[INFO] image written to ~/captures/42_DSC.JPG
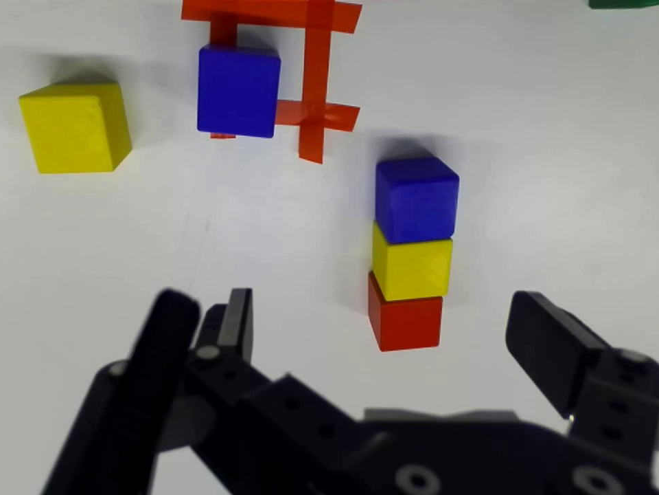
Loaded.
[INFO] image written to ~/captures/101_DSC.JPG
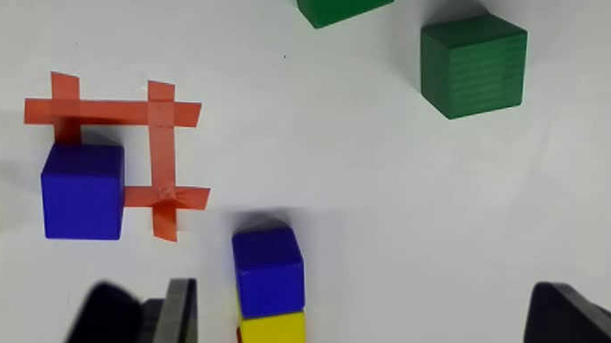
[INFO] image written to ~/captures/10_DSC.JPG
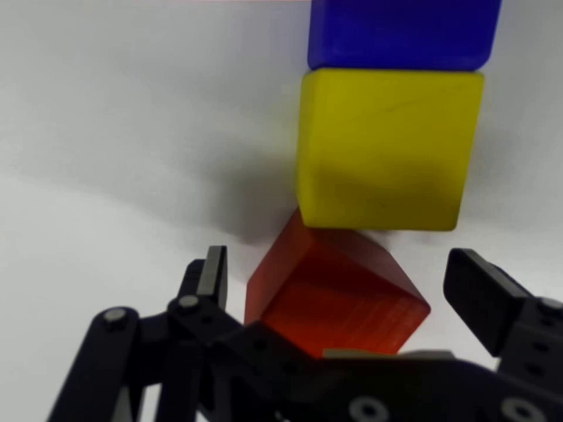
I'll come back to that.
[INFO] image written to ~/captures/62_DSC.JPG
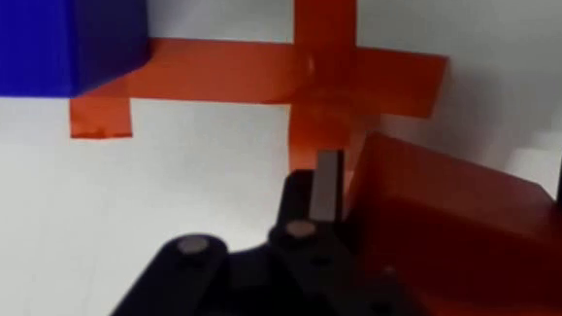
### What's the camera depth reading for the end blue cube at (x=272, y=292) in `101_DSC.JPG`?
about 17.7 in

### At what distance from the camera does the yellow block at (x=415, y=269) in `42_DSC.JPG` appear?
about 14.4 in

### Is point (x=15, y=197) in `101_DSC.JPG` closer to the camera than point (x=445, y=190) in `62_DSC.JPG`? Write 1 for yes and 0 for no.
0

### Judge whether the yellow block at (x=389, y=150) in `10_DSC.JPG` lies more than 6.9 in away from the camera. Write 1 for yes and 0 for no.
0

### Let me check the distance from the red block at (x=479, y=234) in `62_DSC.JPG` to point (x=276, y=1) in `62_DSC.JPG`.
about 3.5 in

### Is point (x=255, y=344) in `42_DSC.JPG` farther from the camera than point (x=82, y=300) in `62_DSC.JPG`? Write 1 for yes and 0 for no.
1

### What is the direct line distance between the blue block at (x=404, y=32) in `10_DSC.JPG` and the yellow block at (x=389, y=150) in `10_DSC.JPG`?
about 1.3 in

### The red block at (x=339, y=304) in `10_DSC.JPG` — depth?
about 5.6 in

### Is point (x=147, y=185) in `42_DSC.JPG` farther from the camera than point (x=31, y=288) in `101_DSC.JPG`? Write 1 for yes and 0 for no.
0

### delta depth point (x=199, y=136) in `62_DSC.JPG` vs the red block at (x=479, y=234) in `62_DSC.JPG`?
about 2.6 in

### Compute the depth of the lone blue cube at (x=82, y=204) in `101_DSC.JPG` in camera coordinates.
about 15.1 in

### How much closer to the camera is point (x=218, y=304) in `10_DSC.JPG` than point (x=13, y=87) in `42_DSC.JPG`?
7.4 in

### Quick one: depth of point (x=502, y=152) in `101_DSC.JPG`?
about 19.5 in

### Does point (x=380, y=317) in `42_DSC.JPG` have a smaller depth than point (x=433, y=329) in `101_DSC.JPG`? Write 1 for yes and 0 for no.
1

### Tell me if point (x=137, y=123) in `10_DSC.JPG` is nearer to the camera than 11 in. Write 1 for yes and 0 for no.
1

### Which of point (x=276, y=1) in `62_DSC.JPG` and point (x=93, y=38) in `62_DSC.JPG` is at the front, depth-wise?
point (x=93, y=38) in `62_DSC.JPG`

